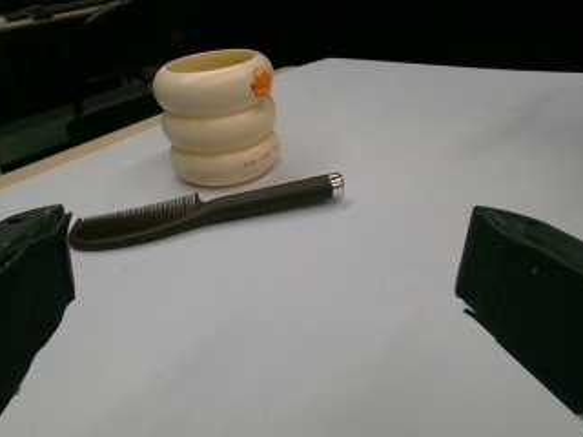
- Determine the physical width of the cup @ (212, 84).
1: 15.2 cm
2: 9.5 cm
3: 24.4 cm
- 2
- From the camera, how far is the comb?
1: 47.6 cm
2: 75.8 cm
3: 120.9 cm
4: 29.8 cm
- 4
